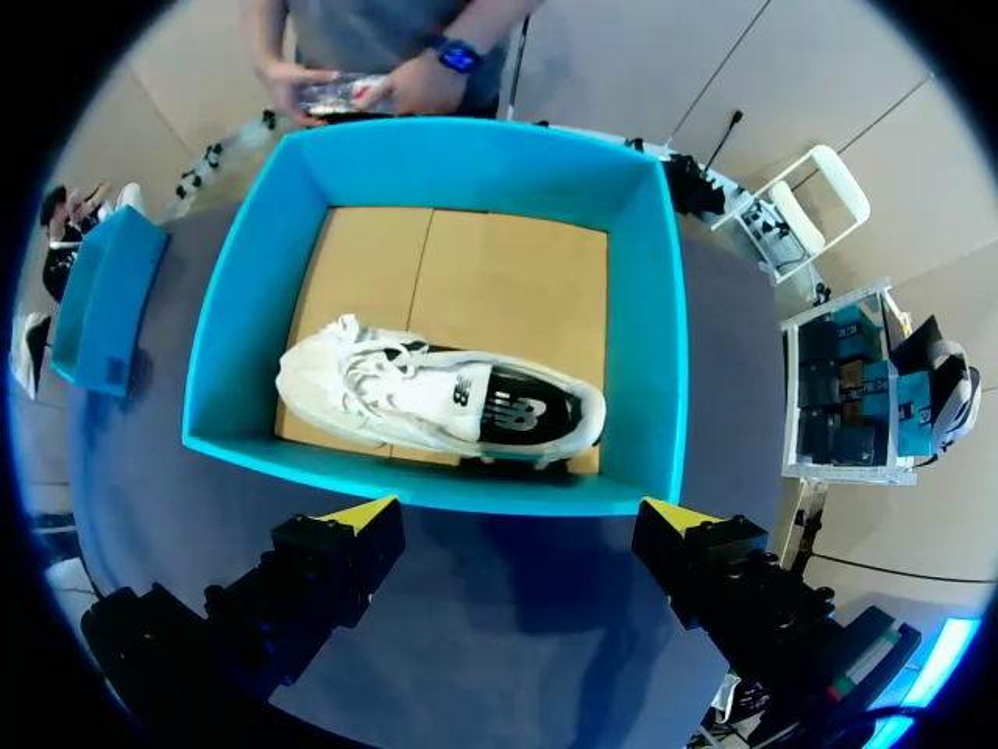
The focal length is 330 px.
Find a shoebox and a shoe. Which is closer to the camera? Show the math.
Shoebox: pixel (490, 180), depth ≈ 29.1 cm
Shoe: pixel (371, 386), depth ≈ 22.4 cm
Comparison: 22.4 < 29.1
Closer to the camera: shoe
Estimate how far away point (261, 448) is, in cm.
20.1
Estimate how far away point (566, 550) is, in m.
0.31
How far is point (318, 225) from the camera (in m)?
0.31
